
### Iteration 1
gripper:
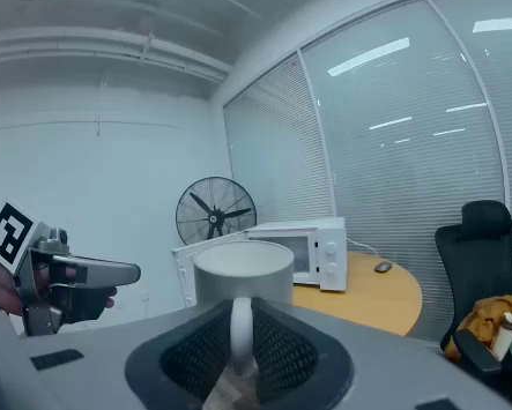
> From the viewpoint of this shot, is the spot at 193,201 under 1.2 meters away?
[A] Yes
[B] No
B
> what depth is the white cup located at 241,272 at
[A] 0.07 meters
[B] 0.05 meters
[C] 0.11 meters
C
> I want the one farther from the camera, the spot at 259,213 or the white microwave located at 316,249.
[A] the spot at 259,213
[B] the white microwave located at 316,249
A

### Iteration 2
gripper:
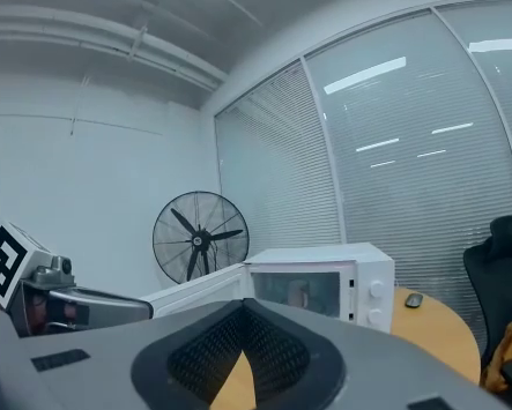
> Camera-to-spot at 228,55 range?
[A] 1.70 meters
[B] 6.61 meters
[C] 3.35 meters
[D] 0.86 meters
A
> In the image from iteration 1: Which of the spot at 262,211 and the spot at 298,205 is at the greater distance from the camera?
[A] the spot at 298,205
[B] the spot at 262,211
B
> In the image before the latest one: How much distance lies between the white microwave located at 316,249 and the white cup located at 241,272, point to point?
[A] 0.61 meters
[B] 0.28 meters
A
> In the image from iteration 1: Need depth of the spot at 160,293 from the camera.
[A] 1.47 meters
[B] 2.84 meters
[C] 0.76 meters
A
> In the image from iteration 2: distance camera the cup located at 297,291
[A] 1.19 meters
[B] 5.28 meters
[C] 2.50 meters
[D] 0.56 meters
D
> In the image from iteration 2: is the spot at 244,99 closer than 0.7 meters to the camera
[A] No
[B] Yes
A
